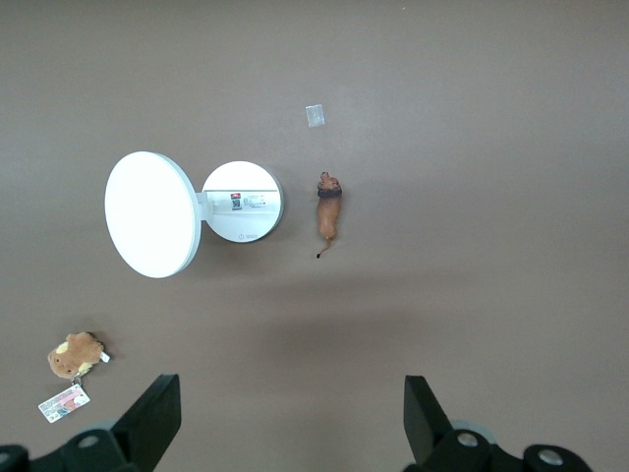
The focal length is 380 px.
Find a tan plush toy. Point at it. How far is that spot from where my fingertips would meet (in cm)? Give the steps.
Where the fingertips would meet: at (293, 384), depth ≈ 16.4 cm
Tan plush toy: at (75, 356), depth ≈ 60.1 cm
Ahead = object depth − fingertip depth = 60.1 − 16.4 = 43.7 cm
Right of the fingertips ≈ -37.5 cm
Down from the fingertips ≈ 12.3 cm
Straight-line distance = √(ahead² + right² + down²) = √(43.7² + (-37.5)² + 12.3²) = 58.9 cm
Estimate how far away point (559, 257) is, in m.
0.567
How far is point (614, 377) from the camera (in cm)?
58.7
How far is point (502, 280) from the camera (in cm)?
57.6
